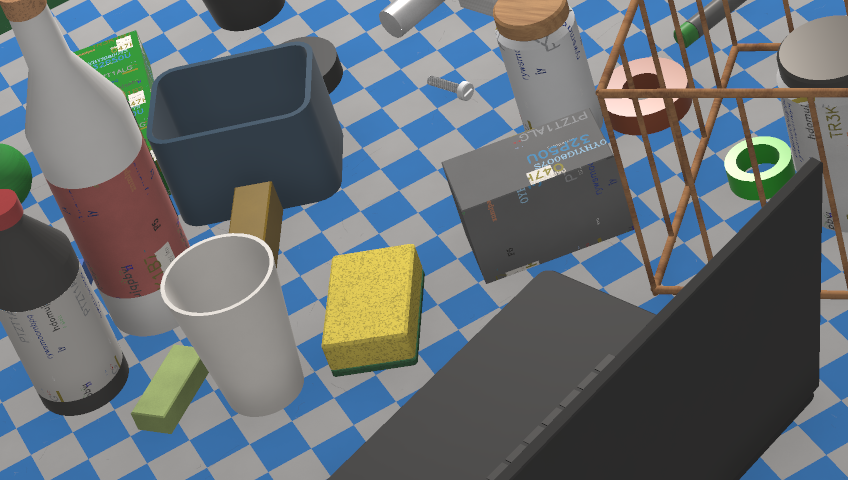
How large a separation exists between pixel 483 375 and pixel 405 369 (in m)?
0.069

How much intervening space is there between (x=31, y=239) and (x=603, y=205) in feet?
1.339

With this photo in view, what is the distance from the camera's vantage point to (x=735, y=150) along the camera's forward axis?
6.121 ft

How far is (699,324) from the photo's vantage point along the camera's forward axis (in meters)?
1.491

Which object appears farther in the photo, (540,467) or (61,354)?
(61,354)

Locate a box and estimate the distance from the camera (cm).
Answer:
(538, 195), 181.8 cm

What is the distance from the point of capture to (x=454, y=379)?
1.775 meters

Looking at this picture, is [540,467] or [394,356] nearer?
[540,467]

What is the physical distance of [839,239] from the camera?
5.609 feet

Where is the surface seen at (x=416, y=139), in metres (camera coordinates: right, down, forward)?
(-0.006, -0.079, 2.004)

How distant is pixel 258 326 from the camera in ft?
5.760

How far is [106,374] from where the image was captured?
6.099 feet

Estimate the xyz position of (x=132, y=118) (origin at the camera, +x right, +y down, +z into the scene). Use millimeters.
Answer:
(-209, -87, 1827)

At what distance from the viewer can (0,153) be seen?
204.3 cm

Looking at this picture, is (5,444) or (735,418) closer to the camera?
(735,418)

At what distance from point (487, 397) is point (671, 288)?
0.155m

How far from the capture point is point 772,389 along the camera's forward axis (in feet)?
5.333

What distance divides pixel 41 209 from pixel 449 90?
34.5 centimetres
